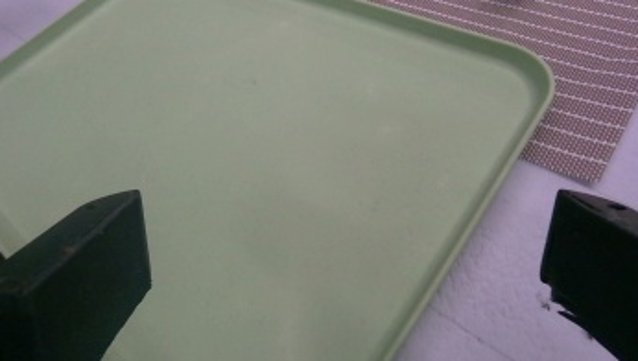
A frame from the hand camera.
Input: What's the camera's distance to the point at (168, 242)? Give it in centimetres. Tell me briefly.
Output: Roughly 21.6 centimeters from the viewpoint.
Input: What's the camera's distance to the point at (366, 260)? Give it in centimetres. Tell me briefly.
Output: Roughly 19.2 centimeters from the viewpoint.
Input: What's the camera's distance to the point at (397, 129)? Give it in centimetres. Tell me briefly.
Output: Roughly 22.9 centimeters from the viewpoint.
